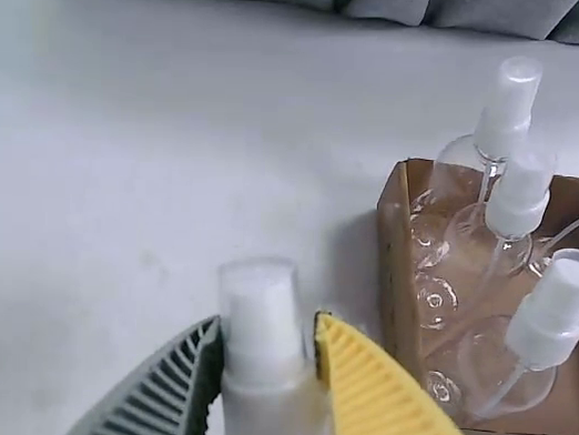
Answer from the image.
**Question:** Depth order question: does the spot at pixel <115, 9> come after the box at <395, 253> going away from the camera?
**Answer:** yes

